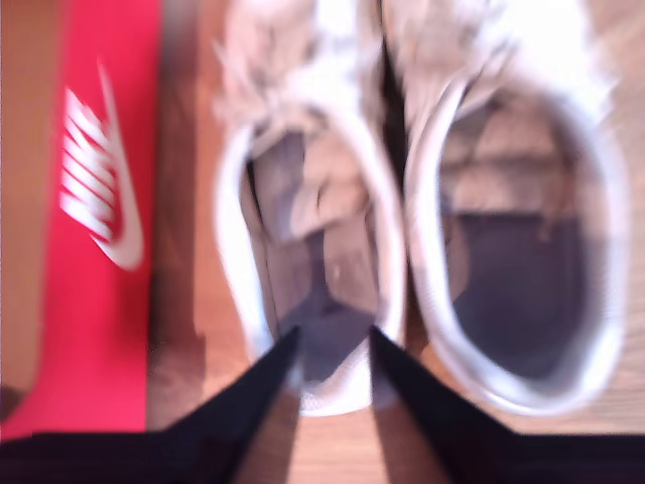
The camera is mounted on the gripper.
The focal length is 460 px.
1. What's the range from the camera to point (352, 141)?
Around 19 cm.
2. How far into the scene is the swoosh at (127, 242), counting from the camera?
The depth is 27 cm.
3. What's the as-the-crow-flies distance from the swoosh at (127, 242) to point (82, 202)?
roughly 4 cm
